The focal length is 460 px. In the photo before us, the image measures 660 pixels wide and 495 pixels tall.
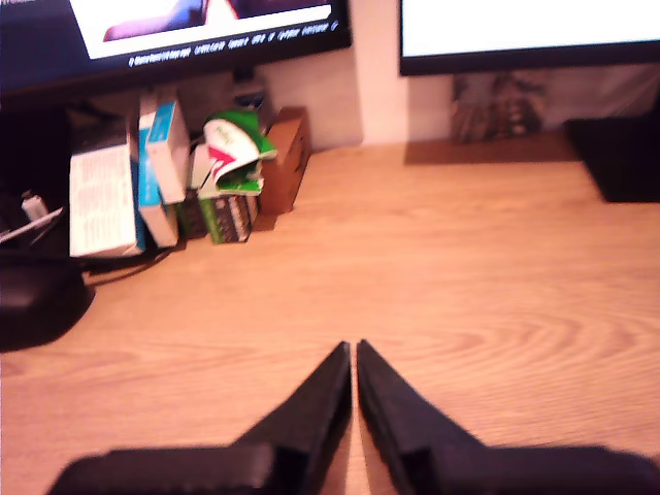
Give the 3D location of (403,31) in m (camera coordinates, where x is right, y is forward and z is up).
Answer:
(0.052, 0.394, 0.190)

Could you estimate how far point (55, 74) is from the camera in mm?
371

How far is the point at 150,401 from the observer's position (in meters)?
0.282

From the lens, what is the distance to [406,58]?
40.4 cm

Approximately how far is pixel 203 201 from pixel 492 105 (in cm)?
34.1

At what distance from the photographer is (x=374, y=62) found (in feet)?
1.681

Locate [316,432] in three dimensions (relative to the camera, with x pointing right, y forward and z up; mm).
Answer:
(-5, 84, -32)

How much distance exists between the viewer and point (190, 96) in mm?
520

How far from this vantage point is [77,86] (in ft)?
1.249

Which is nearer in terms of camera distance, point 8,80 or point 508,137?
point 8,80

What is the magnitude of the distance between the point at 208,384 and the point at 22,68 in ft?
0.940

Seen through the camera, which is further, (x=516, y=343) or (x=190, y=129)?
(x=190, y=129)

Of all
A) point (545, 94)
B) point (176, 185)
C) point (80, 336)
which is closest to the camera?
point (80, 336)

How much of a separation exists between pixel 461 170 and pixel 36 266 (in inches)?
15.38

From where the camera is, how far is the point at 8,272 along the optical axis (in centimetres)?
32.7

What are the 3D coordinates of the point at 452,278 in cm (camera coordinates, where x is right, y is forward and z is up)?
(8.3, 35.1, -1.6)

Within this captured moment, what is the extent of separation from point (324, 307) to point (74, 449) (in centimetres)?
17.1

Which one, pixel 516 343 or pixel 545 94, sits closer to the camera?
pixel 516 343

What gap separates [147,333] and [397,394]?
27.8 cm

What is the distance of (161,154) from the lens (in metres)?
0.358

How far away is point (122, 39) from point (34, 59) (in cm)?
6.7

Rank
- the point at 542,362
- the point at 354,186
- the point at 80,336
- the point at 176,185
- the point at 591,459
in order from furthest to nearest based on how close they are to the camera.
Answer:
the point at 354,186 → the point at 176,185 → the point at 80,336 → the point at 542,362 → the point at 591,459

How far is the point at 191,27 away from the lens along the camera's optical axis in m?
0.396
